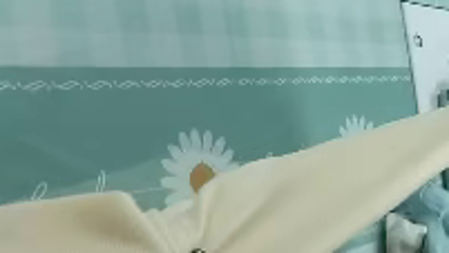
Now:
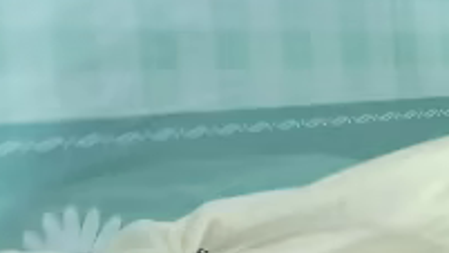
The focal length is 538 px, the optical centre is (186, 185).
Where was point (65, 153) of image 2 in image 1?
out of view
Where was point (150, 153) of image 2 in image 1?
out of view
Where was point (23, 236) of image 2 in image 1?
out of view
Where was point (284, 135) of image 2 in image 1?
[125, 93]
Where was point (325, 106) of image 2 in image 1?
[163, 68]
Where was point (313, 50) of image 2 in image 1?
[150, 16]
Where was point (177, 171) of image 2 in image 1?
[14, 122]
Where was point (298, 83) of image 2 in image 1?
[136, 46]
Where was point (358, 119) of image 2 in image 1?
[196, 83]
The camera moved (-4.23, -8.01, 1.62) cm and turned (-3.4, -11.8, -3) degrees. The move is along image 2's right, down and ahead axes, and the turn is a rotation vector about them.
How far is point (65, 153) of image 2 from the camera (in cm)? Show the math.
Same point in image 1: out of view, so can't triangulate
Depth: about 45.1 cm
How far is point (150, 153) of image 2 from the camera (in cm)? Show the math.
Same point in image 1: out of view, so can't triangulate
Depth: about 48.3 cm
